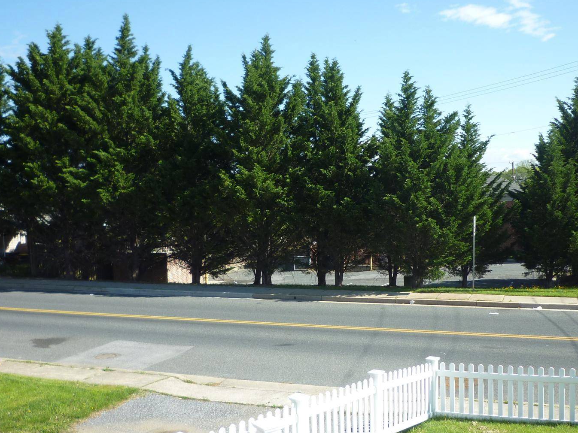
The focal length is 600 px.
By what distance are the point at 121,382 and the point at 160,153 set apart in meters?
19.5

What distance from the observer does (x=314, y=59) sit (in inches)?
1082

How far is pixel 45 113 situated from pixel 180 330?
17.8 meters

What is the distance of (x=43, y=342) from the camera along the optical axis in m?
15.2

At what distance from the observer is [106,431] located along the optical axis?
27.8ft

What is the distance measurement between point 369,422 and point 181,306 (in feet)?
45.8

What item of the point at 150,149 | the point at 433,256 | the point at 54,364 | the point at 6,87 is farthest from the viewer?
the point at 6,87

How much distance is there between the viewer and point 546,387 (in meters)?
10.4

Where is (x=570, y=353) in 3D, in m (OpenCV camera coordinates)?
(5.96, 2.89, 12.07)

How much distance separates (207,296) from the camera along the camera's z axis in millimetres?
23563

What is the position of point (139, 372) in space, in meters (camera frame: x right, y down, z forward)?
(-2.92, 3.07, 11.80)

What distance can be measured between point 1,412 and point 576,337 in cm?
1207

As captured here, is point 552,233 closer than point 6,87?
Yes

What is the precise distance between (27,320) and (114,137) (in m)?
13.4

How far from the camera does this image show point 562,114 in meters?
30.1

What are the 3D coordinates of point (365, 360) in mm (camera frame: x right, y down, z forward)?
(1598, 3003, 12212)

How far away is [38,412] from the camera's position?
9.09 meters

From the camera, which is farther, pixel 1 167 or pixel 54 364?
pixel 1 167

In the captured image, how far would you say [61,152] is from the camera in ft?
101

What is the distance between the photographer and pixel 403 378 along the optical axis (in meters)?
7.76

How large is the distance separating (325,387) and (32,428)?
454cm

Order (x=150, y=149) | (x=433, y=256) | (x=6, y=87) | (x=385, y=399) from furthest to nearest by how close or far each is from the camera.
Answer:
(x=6, y=87)
(x=150, y=149)
(x=433, y=256)
(x=385, y=399)

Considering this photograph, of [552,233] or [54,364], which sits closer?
[54,364]
